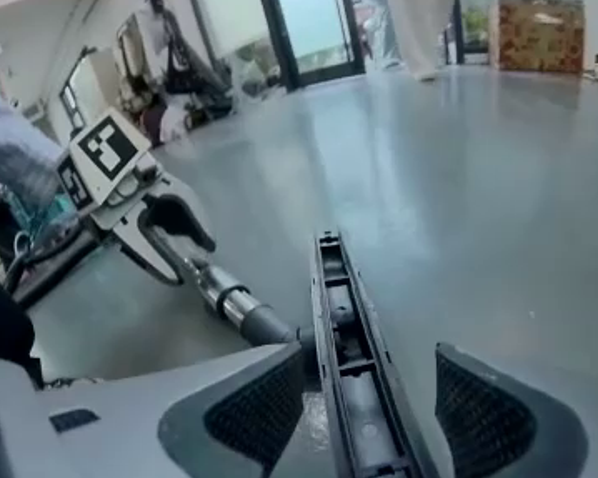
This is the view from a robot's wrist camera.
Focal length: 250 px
<question>How far is the point at (287, 44) from me, looking through this camera?</question>
<answer>213 cm</answer>
<question>Which lies at the greater depth: the point at (372, 214) or the point at (169, 42)?</question>
<answer>The point at (169, 42)</answer>
<question>Find the depth of the point at (210, 30).</question>
<answer>242 cm</answer>
<question>Depth estimate for the point at (205, 67), please.</question>
<answer>229 cm</answer>
<question>Need to know if the point at (279, 333) is further from the camera than the point at (135, 204). Reply YES or NO.</question>
<answer>NO</answer>
